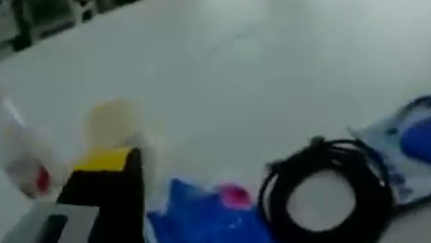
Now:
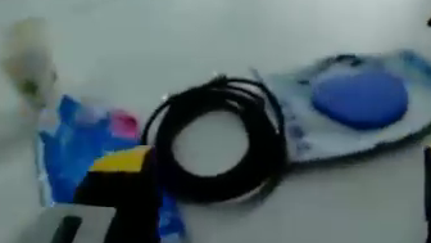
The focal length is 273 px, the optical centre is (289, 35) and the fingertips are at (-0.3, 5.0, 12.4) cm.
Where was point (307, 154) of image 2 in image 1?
[410, 197]
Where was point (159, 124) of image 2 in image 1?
[271, 191]
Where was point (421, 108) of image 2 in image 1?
out of view
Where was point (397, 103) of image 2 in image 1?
out of view
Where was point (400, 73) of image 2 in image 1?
out of view
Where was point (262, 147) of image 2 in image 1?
[369, 197]
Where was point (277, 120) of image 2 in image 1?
[380, 171]
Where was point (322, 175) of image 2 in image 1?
[423, 214]
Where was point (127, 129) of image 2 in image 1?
[238, 200]
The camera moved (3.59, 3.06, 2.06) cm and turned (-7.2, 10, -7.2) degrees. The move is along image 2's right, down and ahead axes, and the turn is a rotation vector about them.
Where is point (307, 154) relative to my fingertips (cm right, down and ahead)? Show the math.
Same point in image 1: (410, 197)
Lens distortion: too large to triangulate
Estimated depth ≈ 18.8 cm
Right of the camera ≈ 1.4 cm
Down from the camera ≈ 8.8 cm
Offset = (right, down, depth) − fingertips = (1.4, 8.8, 18.8) − (-0.3, 5.0, 12.4) = (1.7, 3.8, 6.4) cm
Between the fingers? no
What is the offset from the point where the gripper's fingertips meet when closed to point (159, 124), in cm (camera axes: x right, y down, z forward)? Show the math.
Same point in image 1: (271, 191)
Lens distortion: too large to triangulate
Estimated depth ≈ 19.4 cm
Right of the camera ≈ -10.5 cm
Down from the camera ≈ 7.2 cm
Offset = (right, down, depth) − fingertips = (-10.5, 7.2, 19.4) − (-0.3, 5.0, 12.4) = (-10.2, 2.2, 7.0) cm
Between the fingers? no
